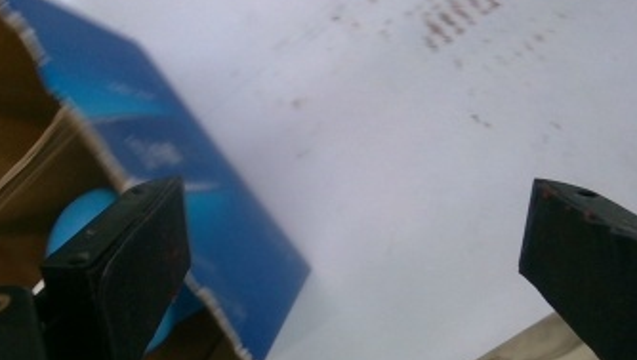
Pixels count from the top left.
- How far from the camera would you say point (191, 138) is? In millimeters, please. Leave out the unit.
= 326
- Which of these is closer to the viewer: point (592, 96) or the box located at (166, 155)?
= box located at (166, 155)
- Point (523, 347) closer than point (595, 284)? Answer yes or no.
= No.
